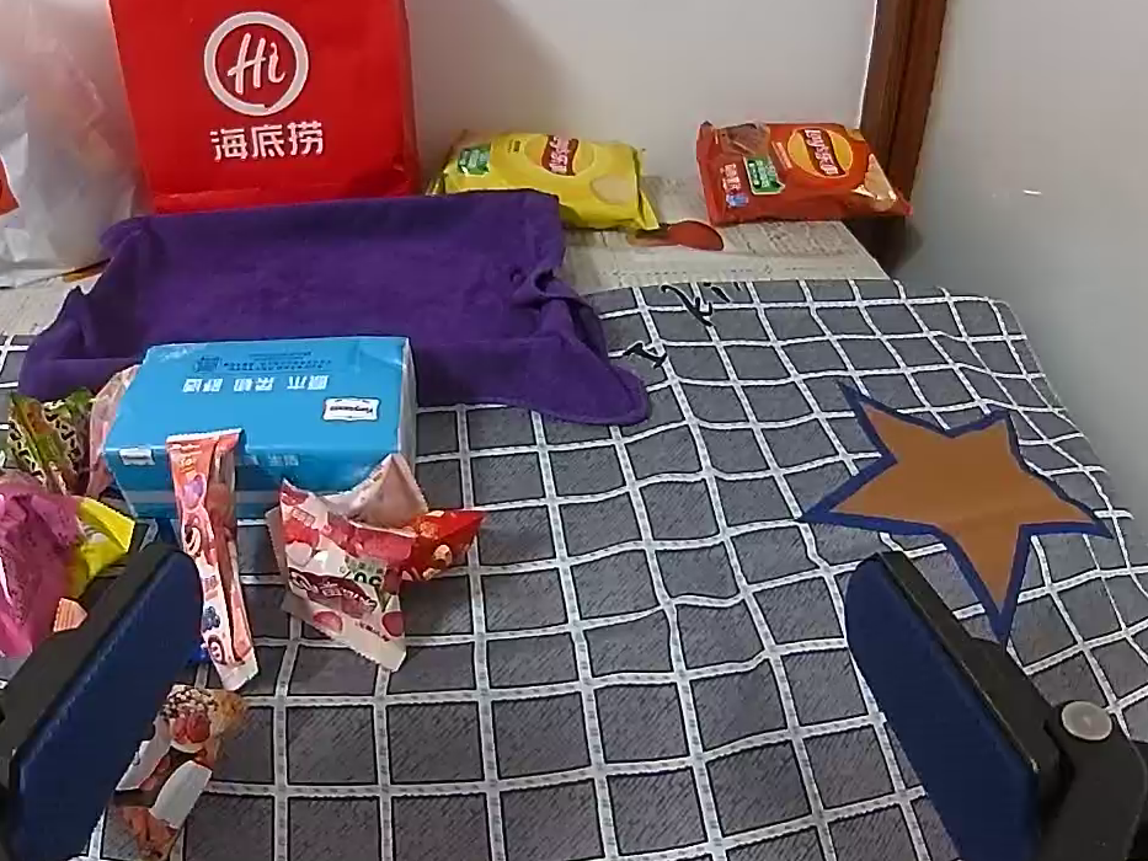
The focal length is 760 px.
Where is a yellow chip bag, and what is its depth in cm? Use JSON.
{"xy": [594, 178], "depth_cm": 62.9}
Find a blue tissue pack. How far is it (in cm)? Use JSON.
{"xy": [314, 407], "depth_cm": 35.7}
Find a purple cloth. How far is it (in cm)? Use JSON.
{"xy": [458, 273], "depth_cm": 55.6}
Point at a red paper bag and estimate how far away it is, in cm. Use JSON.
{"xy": [260, 30], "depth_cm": 51.4}
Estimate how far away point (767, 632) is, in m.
0.304
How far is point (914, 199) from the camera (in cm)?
71.2
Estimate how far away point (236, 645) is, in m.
0.278
